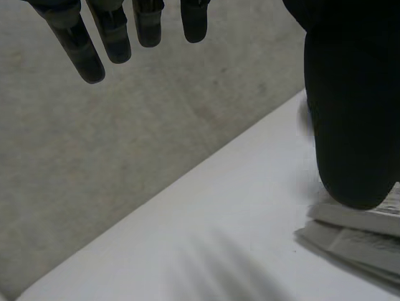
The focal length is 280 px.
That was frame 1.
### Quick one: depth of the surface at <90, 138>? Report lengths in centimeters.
Maybe 63.4cm.

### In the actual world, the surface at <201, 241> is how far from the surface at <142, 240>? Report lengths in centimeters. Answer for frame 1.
Somewhere around 15.4cm.

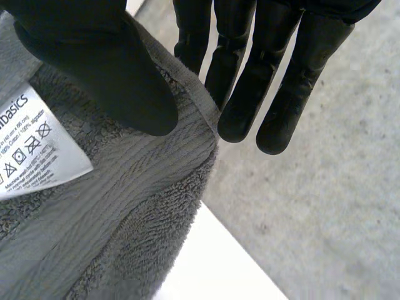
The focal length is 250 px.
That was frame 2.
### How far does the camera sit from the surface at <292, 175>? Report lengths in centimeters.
Looks like 58.5cm.

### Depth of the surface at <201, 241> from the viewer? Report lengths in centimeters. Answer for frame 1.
About 44.4cm from the camera.

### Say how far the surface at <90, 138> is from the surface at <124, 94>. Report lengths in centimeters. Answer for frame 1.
Close to 12.8cm.

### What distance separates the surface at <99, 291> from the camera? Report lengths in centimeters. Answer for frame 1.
47.6cm, roughly.

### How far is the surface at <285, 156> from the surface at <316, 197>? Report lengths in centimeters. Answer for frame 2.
Somewhere around 11.4cm.

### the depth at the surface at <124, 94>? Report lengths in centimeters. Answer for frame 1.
The depth is 64.9cm.

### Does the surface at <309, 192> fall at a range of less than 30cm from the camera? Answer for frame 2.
No

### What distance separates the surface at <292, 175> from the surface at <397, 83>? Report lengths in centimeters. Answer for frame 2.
Roughly 28.8cm.

